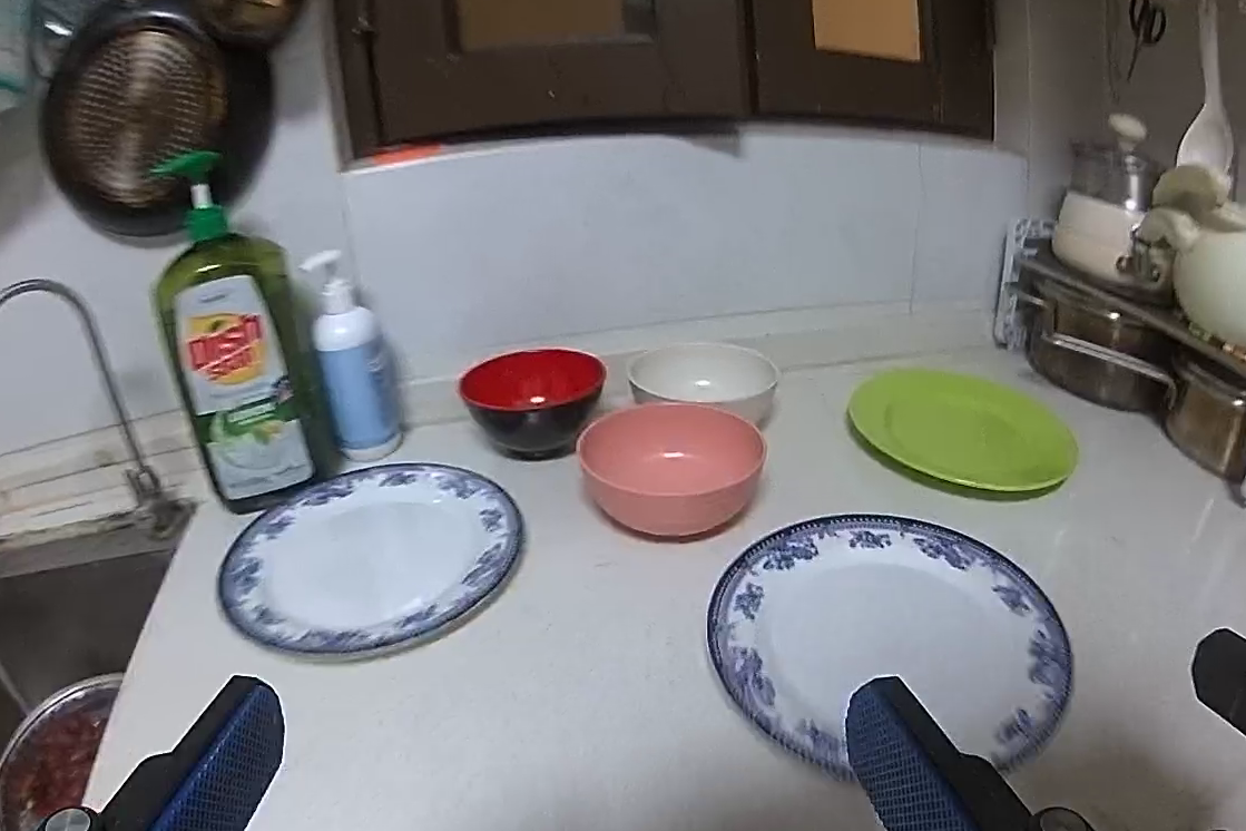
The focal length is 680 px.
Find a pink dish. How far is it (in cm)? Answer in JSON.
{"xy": [674, 470], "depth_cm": 48.7}
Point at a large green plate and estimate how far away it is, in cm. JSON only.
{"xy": [959, 430], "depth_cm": 53.0}
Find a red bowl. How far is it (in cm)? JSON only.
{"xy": [550, 380], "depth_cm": 57.9}
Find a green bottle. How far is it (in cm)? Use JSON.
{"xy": [235, 334], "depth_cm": 44.5}
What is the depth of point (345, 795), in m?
0.290
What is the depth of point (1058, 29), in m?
0.491
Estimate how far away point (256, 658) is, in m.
0.376
